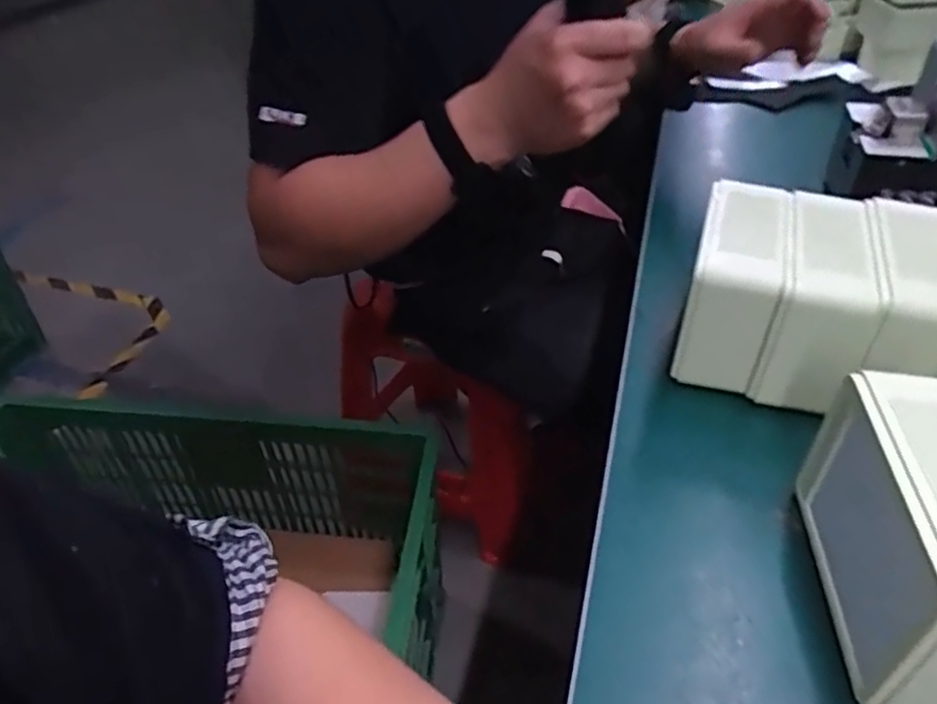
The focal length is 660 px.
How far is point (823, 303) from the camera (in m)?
0.437
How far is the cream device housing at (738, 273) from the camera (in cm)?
49.5
